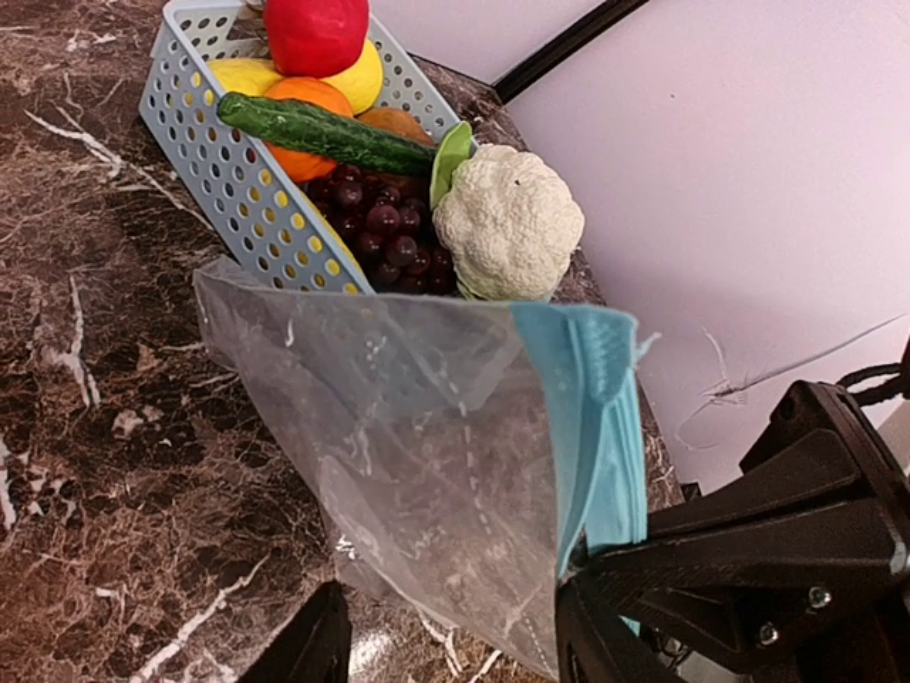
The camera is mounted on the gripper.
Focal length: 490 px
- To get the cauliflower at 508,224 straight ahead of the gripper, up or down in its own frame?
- It's up.
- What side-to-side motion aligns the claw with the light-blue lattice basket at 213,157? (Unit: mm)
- Best guess: 130 millimeters left.
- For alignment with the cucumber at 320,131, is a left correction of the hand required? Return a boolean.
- True
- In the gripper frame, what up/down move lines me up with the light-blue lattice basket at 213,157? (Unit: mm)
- Go 85 millimeters up.
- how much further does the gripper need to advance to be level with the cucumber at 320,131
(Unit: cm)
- Estimated 19.3 centimeters.
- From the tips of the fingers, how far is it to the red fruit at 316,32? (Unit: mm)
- 295 millimeters from the fingertips.
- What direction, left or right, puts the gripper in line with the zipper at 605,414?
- I'd say right.
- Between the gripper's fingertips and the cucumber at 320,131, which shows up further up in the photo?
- The cucumber at 320,131 is further up in the photo.
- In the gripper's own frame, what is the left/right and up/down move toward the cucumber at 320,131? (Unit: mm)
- You'd move 67 millimeters left and 93 millimeters up.
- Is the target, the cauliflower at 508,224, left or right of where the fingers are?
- My answer: right.
